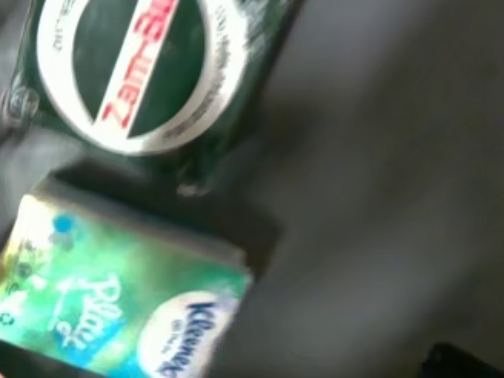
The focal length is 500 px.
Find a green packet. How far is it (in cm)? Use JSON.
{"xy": [157, 19], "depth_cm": 13.2}
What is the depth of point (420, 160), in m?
0.169
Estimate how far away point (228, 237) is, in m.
0.175
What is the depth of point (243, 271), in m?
0.158
